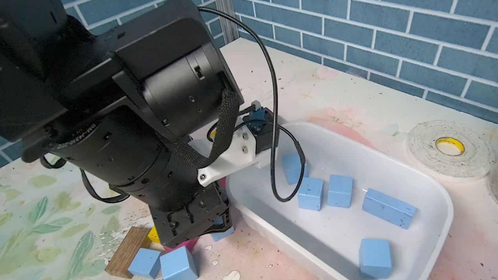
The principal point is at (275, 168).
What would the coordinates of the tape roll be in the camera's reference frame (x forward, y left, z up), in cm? (40.0, -27.3, 2.3)
